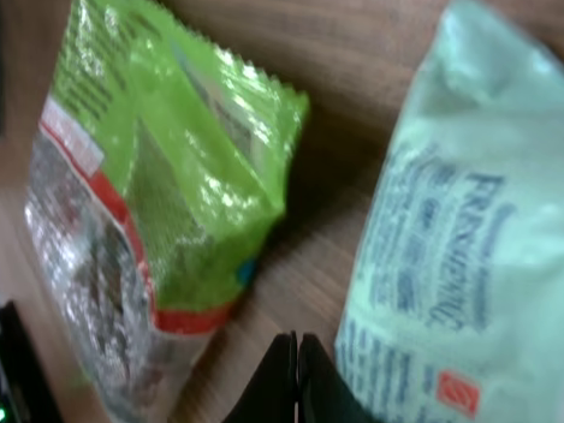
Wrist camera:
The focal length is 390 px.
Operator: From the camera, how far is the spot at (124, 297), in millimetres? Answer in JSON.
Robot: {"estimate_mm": 141}
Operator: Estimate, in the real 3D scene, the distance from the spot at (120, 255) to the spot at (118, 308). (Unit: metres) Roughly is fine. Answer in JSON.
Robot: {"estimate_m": 0.02}
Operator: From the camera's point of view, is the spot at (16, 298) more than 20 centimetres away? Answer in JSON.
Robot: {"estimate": true}
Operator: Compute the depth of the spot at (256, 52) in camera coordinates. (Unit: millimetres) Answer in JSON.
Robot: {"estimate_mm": 104}
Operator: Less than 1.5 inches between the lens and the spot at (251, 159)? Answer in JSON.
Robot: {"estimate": false}
